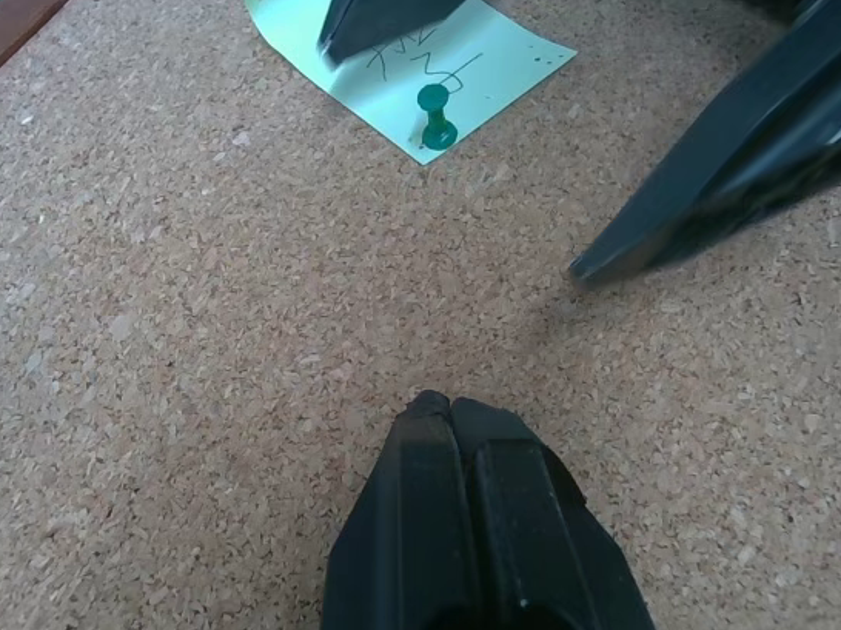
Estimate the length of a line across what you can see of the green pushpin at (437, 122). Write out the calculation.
Actual size ≈ 1.4 cm
Opposite edges: (433, 83), (441, 149)
Size in the image = √((441 - 433)² + (149 - 83)²) = 66 px
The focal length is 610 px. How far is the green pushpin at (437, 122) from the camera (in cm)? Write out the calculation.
Distance from the camera = focal length · actual size / size in the image = 610 · 1.4 / 66 = 12.9 cm
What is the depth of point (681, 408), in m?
0.10
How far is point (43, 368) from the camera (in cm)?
11.8
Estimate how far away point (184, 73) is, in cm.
15.5
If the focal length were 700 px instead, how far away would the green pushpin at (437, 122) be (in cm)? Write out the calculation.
Distance from the camera = focal length · actual size / size in the image = 700 · 1.4 / 66 = 14.8 cm
